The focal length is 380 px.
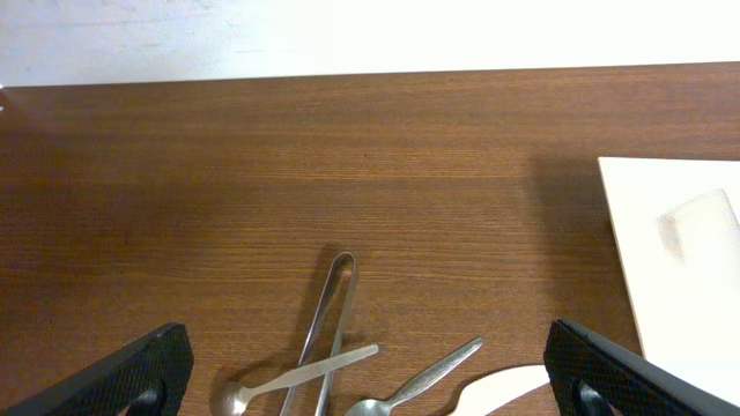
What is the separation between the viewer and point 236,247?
35.2cm

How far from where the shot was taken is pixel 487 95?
1.381 ft

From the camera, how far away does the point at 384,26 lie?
393mm

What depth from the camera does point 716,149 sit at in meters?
0.371

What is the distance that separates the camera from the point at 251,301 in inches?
12.89

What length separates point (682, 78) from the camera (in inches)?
16.38

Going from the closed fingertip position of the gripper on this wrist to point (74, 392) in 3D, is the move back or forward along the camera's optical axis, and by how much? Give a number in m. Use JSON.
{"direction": "back", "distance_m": 0.034}

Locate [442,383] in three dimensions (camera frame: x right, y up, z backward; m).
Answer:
(0.055, -0.134, -0.288)

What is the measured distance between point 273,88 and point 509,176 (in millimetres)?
287

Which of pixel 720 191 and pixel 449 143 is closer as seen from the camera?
pixel 720 191

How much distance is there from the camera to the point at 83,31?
1.333 ft

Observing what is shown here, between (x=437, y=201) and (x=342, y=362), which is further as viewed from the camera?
(x=437, y=201)

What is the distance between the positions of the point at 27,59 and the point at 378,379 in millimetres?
540

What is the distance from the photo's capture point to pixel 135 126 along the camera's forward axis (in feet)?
1.418

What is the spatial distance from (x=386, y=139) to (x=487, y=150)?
105mm

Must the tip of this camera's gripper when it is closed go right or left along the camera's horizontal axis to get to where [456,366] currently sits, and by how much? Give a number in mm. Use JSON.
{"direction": "right", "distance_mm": 67}

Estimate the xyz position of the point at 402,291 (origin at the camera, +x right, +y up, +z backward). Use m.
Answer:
(0.027, -0.071, -0.323)

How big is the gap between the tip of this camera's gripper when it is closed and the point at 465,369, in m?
0.229

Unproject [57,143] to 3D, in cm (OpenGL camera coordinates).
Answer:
(-36.2, 7.5, -42.7)

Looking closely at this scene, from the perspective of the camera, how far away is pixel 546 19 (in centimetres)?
38.1

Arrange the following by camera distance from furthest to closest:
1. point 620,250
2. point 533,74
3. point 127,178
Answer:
point 533,74
point 127,178
point 620,250

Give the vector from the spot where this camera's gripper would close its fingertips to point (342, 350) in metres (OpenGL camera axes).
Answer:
(-0.022, -0.081, -0.208)

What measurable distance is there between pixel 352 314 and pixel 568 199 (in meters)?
0.229

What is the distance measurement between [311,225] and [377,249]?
0.221ft

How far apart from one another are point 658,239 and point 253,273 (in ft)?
1.085

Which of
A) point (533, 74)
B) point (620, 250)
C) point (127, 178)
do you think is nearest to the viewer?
point (620, 250)

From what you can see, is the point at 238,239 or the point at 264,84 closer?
the point at 238,239
